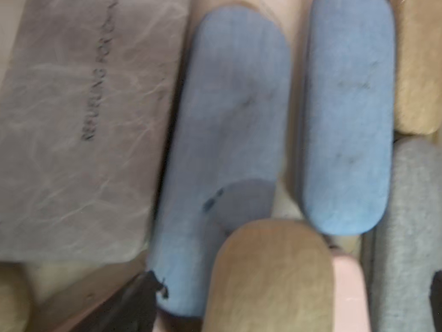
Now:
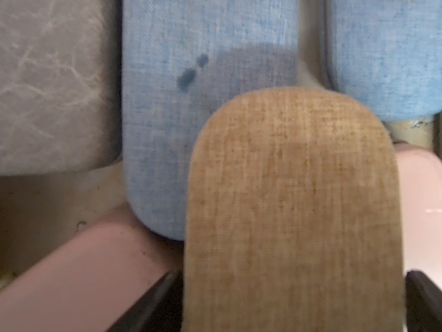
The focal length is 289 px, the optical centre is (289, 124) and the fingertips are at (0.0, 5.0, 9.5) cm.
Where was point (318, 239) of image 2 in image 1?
[288, 324]
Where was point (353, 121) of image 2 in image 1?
[314, 249]
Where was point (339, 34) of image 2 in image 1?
[309, 179]
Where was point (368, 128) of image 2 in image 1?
[322, 254]
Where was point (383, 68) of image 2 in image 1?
[334, 204]
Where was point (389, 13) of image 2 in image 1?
[340, 171]
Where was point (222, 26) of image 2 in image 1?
[235, 170]
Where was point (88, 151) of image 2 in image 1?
[133, 249]
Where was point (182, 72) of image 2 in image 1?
[206, 199]
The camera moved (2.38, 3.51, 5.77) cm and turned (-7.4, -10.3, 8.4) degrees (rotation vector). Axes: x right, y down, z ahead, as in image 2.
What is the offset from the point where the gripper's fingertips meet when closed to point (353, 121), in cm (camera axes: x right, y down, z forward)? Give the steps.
Match in image 1: (314, 249)
Lens distortion: small, but non-square pixels can throw off triangulation
Depth by eye ≈ 7.6 cm
Right of the camera = (x - centre x) * depth / focal length = (353 - 289) * 7.6 / 289 = 1.7 cm
Down from the camera = (y - centre y) * depth / focal length = (121 - 124) * 7.6 / 289 = -0.1 cm
Offset = (right, down, depth) - fingertips = (1.7, -0.1, 7.6) - (0.0, 5.0, 9.5) = (1.7, -5.1, -1.9) cm
Between the fingers? no
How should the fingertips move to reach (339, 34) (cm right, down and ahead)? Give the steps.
Match in image 1: (309, 179)
Lens distortion: small, but non-square pixels can throw off triangulation
Depth by eye ≈ 10.6 cm
Right of the camera ≈ 1.8 cm
Down from the camera ≈ -3.1 cm
Offset = (right, down, depth) - fingertips = (1.8, -3.1, 10.6) - (0.0, 5.0, 9.5) = (1.8, -8.1, 1.1) cm
Between the fingers? no
